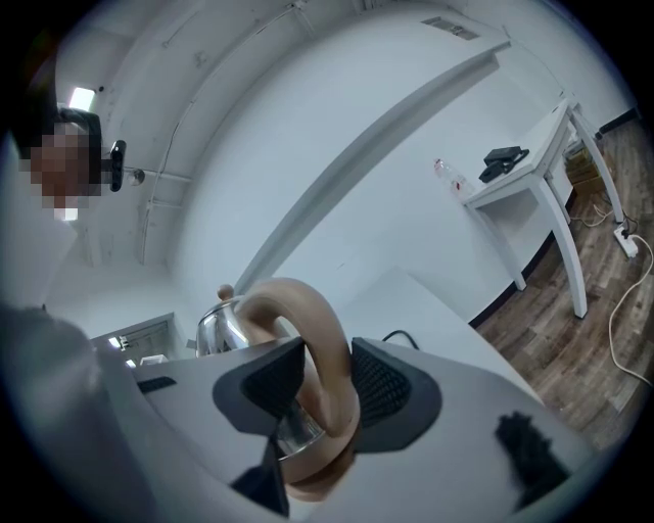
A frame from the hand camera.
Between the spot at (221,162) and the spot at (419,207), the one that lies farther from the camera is the spot at (221,162).
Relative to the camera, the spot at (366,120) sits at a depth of 76 centimeters.
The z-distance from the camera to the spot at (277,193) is 102 centimeters.
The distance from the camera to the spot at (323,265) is 111 centimeters.
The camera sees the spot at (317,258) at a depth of 112 centimeters.
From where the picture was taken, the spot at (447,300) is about 84 centimeters away.
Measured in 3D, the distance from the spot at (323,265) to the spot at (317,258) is 6 centimeters.
